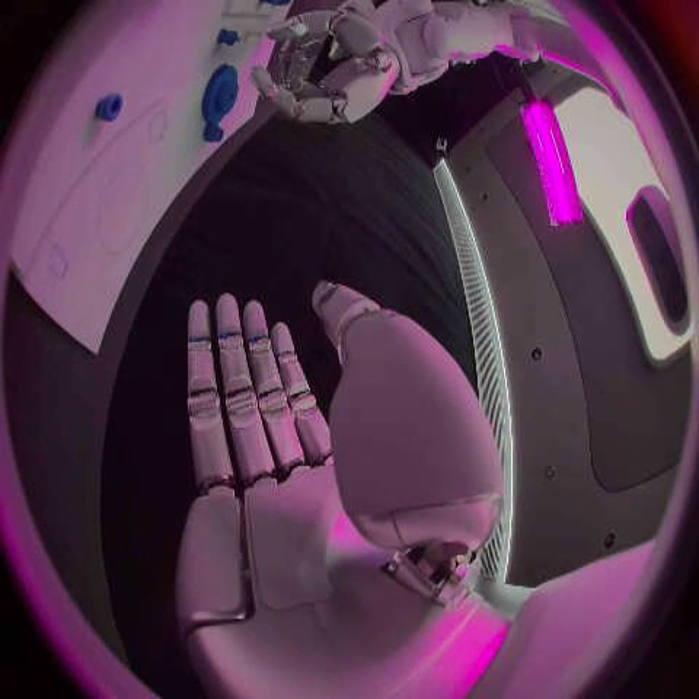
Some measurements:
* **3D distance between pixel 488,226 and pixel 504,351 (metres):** 1.07
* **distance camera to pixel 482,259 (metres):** 1.65
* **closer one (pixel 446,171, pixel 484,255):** pixel 484,255
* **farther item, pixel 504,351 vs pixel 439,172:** pixel 439,172
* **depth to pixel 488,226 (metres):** 1.57
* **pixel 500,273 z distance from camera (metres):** 1.46
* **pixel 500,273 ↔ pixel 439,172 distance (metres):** 1.67
